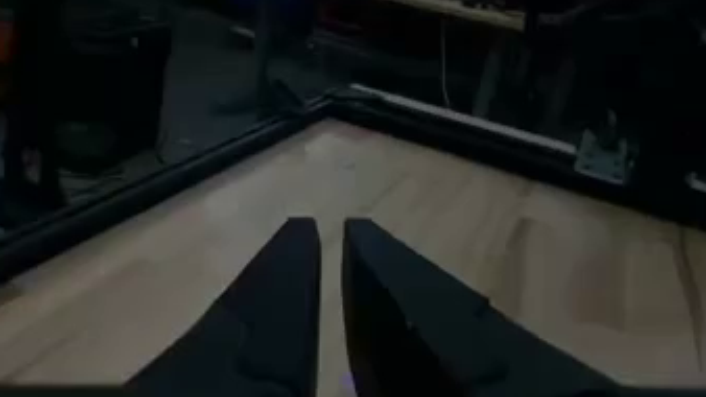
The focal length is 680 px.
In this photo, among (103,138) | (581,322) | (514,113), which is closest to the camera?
(581,322)

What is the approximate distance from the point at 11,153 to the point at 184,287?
198.3 centimetres

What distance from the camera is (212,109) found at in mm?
3244

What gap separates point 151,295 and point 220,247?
81mm

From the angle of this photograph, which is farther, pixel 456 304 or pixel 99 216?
pixel 99 216

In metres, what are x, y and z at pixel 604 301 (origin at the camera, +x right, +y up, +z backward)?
(0.184, -0.075, -0.532)

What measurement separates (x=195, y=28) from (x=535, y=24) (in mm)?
4355

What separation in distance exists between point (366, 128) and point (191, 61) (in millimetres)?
3400

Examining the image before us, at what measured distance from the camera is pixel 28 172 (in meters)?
2.132

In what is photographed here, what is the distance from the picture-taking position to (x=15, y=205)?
6.857 feet

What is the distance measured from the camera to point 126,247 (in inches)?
18.02

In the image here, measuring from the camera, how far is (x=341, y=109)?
82.0 cm

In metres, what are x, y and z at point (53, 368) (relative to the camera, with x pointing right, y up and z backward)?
(-0.153, -0.087, -0.337)

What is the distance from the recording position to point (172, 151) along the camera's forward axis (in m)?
2.694

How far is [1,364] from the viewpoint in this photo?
1.088ft

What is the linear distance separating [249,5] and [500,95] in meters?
1.795

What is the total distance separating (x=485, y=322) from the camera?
74mm

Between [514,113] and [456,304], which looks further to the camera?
[514,113]

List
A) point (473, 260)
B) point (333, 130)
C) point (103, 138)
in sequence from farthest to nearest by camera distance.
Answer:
point (103, 138)
point (333, 130)
point (473, 260)

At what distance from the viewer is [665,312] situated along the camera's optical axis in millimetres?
535

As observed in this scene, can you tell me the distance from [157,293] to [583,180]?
493mm

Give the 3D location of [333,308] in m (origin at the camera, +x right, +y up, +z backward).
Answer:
(-0.014, -0.070, -0.445)

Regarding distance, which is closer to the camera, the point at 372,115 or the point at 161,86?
the point at 372,115
